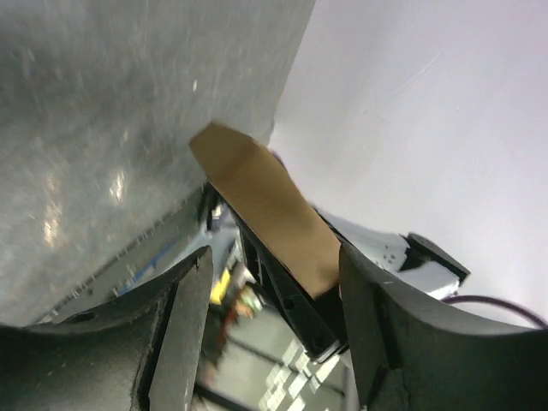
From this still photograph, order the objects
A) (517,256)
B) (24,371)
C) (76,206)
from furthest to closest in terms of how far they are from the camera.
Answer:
(517,256)
(76,206)
(24,371)

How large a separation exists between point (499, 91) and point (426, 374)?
794 millimetres

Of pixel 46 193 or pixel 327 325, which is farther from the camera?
pixel 327 325

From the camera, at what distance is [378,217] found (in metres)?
0.860

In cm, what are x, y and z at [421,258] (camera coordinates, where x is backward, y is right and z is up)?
(-55.3, 23.5, -8.6)

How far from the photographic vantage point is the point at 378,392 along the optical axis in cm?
8.4

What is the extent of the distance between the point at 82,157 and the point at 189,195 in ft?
0.750

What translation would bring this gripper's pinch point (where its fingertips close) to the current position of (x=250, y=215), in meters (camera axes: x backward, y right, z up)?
(-0.040, -0.014, 0.014)

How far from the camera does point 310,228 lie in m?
0.202

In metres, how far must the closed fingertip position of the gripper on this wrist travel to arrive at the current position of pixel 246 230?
0.100

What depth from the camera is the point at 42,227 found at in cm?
19.5

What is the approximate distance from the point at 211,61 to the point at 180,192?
0.501ft

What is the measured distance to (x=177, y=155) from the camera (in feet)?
1.112

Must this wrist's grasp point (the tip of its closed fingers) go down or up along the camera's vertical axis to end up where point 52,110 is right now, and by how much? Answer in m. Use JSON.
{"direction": "up", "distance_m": 0.067}

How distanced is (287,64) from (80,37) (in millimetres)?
541

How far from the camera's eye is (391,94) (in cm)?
73.0

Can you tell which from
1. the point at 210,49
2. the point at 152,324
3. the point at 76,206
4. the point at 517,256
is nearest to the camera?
the point at 152,324

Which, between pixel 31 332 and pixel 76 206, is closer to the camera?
pixel 31 332

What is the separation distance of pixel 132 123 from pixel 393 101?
0.635 meters

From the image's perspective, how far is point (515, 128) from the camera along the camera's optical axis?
69.9 centimetres

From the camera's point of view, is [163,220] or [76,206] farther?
[163,220]

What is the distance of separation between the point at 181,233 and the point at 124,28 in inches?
12.23

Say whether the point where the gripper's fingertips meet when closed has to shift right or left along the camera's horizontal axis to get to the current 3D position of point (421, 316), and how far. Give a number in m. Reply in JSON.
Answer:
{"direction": "right", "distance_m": 0.031}

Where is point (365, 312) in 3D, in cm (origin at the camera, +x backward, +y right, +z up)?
(-9.6, 2.5, -3.1)

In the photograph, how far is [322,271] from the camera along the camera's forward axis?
8.70 inches

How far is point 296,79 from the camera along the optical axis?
759 mm

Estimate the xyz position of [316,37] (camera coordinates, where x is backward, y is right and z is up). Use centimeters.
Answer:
(-71.0, 7.9, 36.0)
